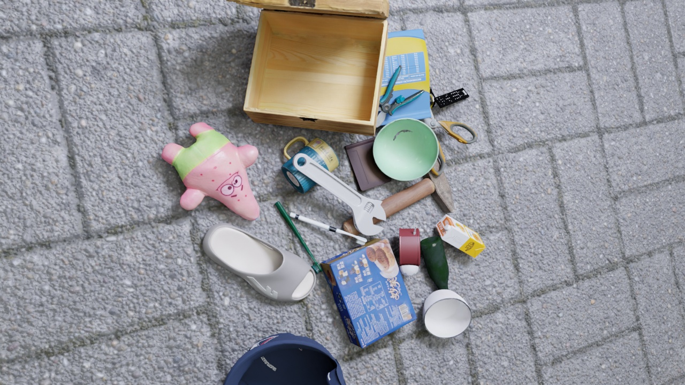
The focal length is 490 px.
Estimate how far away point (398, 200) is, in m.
1.17
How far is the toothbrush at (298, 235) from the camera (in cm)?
110.6
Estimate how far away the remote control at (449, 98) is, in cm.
125.3
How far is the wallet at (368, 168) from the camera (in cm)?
118.3
